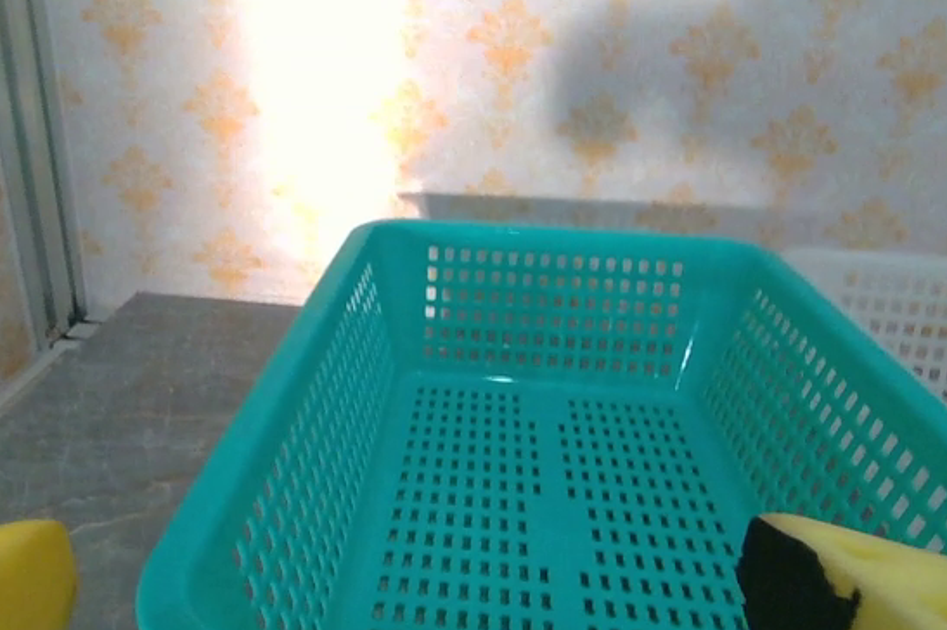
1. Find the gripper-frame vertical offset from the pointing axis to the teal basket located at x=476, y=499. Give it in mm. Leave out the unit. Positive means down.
175
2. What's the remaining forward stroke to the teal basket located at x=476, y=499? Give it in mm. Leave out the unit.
206
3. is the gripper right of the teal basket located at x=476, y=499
No.
